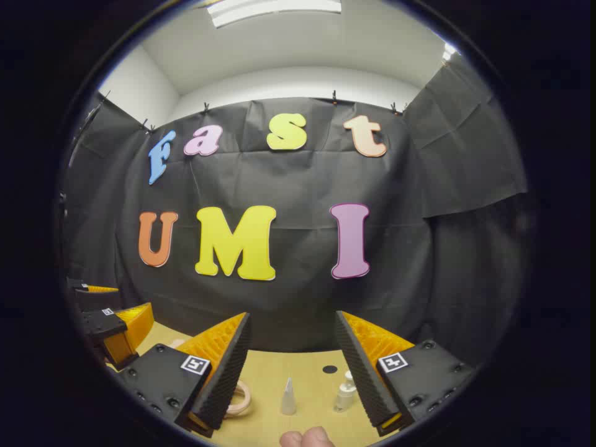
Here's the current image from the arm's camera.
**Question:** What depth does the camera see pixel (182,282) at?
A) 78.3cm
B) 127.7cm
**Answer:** A) 78.3cm

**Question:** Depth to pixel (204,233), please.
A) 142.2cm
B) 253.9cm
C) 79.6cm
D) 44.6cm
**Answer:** C) 79.6cm

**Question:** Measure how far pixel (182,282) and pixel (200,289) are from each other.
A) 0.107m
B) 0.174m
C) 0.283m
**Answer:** A) 0.107m

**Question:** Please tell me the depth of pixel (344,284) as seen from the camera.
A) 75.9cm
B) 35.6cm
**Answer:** A) 75.9cm

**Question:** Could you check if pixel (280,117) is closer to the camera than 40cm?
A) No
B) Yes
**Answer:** A) No

